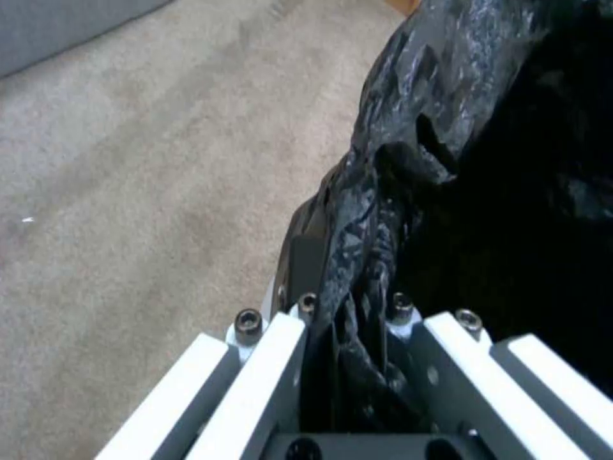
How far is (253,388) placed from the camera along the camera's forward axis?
0.072 m

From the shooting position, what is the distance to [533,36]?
123 mm

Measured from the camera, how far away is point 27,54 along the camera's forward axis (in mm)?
433

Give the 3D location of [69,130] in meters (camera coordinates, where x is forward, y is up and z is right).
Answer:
(0.423, 0.102, -0.326)

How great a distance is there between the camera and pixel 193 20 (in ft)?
2.035

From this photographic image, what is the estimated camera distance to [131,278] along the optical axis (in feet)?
1.188

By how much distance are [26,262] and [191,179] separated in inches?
7.79

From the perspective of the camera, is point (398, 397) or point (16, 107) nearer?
point (398, 397)

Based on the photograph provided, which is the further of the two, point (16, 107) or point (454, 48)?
point (16, 107)

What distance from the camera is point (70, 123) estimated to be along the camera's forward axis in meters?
0.428

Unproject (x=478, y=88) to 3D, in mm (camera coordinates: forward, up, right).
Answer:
(116, 40, 64)

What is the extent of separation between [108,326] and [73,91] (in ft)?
0.950

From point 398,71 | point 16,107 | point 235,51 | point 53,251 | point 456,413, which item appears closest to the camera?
point 456,413

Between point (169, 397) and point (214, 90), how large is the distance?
541 mm

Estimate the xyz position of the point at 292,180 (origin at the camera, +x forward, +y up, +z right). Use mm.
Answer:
(514, 60, -24)

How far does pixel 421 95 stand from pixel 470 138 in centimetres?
2.2

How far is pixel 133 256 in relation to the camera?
0.374m

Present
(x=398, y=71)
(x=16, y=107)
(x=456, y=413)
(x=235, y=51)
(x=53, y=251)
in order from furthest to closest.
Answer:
(x=235, y=51) > (x=16, y=107) > (x=53, y=251) > (x=398, y=71) > (x=456, y=413)

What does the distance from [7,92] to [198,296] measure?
1.117 feet

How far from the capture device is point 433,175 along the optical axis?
4.45 inches

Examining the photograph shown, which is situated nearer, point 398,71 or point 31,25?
point 398,71

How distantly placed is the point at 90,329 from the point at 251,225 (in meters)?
0.211

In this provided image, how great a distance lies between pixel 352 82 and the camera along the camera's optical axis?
0.705m
